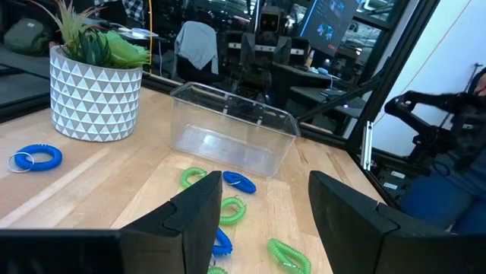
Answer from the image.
Prompt: Q: how far are the fingertips from the potted plant at (96, 62)? Reply in plain English.
Response: Measured at the fingertips, my distance to the potted plant at (96, 62) is 36.5 cm.

Prompt: The blue coil at (231, 177): nearer than 80 cm to the end effector's fingertips?
Response: yep

Prompt: fingers to the white patterned pot at (95, 91) how far
Reply in plain English.
Response: The Euclidean distance from the gripper fingertips to the white patterned pot at (95, 91) is 36.0 cm.

